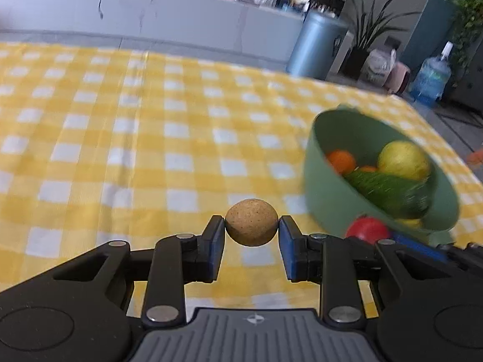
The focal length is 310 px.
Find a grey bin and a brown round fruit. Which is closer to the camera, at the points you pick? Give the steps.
Grey bin: pixel (321, 35), depth ≈ 161.6 cm
Brown round fruit: pixel (252, 221), depth ≈ 14.8 cm
Depths: 14.8 < 161.6
Answer: brown round fruit
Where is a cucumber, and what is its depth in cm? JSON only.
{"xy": [404, 199], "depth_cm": 20.9}
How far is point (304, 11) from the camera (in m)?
1.83
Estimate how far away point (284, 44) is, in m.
1.83
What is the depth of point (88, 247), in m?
0.22
